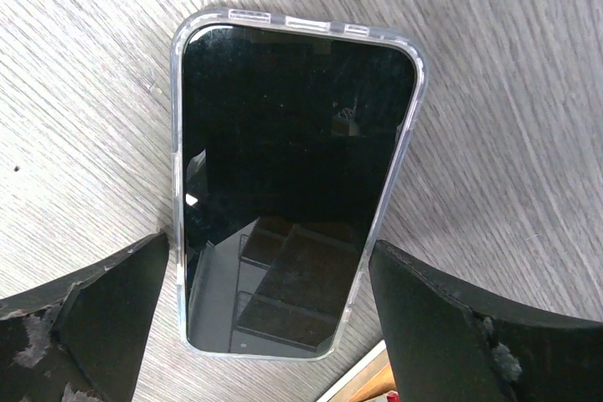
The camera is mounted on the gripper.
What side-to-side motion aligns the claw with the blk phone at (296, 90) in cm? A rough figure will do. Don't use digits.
One centimetre right

